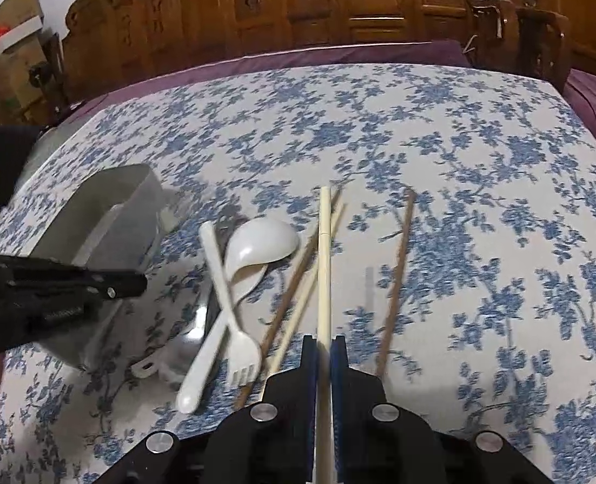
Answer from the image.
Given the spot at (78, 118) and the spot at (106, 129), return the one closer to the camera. The spot at (106, 129).
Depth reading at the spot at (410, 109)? 39.6 centimetres.
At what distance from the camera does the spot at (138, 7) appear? 116.2 centimetres.
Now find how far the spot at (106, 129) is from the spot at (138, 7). 108.2 centimetres.
